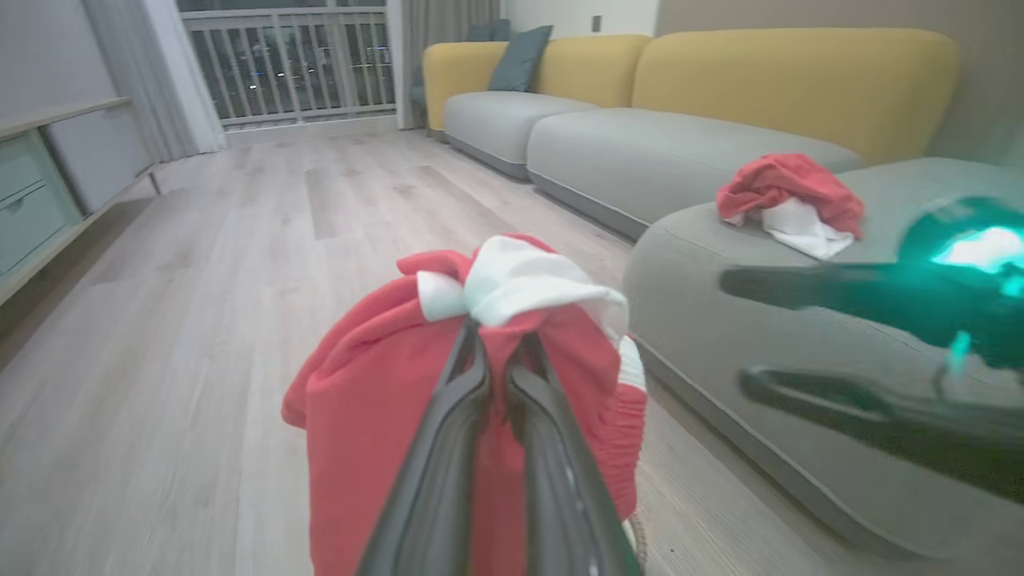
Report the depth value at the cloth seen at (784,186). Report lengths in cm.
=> It's 55.0 centimetres away.
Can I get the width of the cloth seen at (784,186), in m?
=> I'd say 0.132 metres.
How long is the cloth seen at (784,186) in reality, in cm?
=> About 19.1 centimetres.
